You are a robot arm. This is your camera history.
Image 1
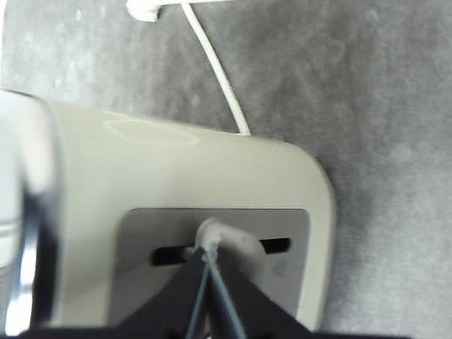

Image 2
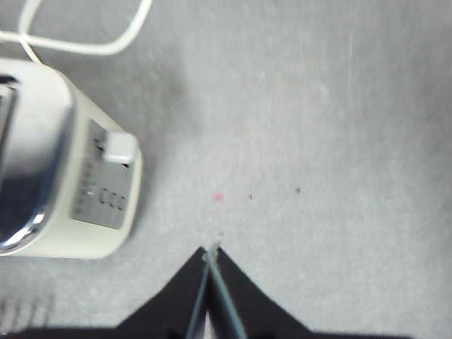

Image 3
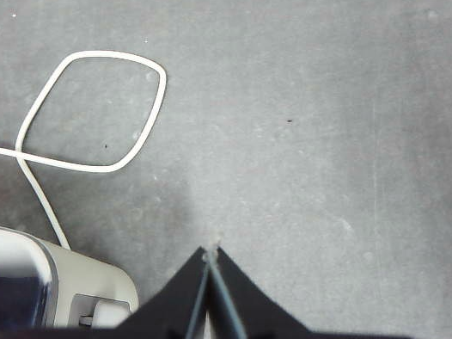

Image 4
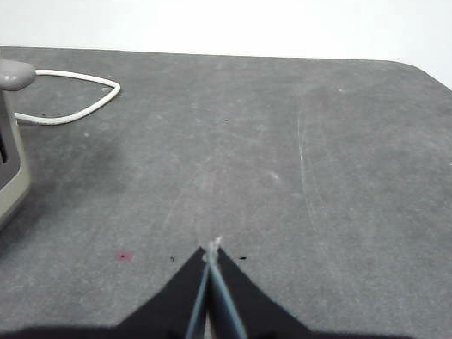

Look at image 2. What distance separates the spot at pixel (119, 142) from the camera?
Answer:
33 centimetres.
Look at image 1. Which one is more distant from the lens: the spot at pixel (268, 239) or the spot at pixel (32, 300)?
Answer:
The spot at pixel (268, 239).
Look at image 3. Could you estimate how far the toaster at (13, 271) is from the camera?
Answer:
24 centimetres.
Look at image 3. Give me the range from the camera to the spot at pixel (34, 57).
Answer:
54 centimetres.
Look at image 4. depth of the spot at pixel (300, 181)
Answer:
38 centimetres.
